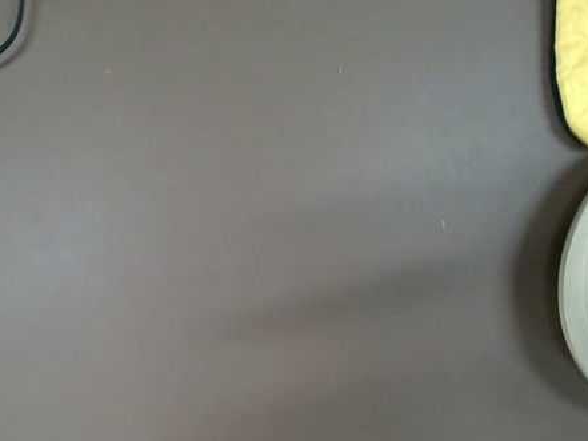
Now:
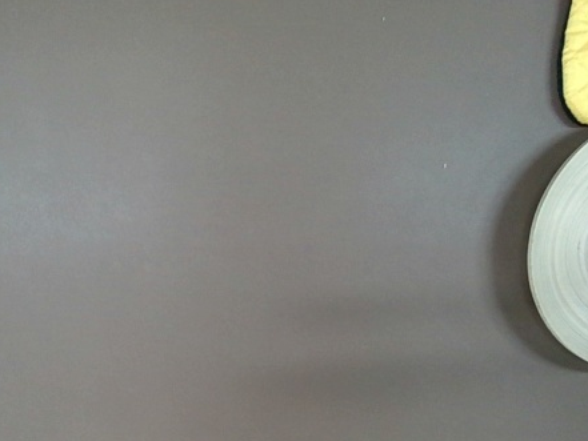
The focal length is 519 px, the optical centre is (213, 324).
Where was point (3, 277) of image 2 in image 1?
out of view
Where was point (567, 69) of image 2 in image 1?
[565, 90]
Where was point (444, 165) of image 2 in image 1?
[443, 223]
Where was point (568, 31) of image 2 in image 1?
[558, 45]
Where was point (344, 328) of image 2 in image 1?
[363, 426]
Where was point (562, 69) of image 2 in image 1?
[558, 91]
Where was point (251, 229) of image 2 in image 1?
[236, 341]
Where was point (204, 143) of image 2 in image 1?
[162, 255]
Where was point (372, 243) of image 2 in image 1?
[377, 326]
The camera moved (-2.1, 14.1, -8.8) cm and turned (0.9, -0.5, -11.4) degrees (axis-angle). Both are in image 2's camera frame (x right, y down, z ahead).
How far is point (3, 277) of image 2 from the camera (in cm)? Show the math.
Same point in image 1: out of view, so can't triangulate
Depth ≈ 61.6 cm
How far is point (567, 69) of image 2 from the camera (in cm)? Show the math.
Same point in image 1: (565, 90)
Lens distortion: small
Without the rotation = (565, 90) rotated by (-0.9, 0.5, 11.4) degrees = (608, 173)
Shift in y = 173 − 69 = 104 px
Pixels from centre = 173 − 324 = -151 px
Depth = (focal length × move down − pixels from centre × move ahead) ÷ shift = (519 × 14.1 − (-151) × (-8.8)) ÷ 104 = (7317.9 − 1328.8) ÷ 104 = 5989.1 ÷ 104 = 57.6 cm
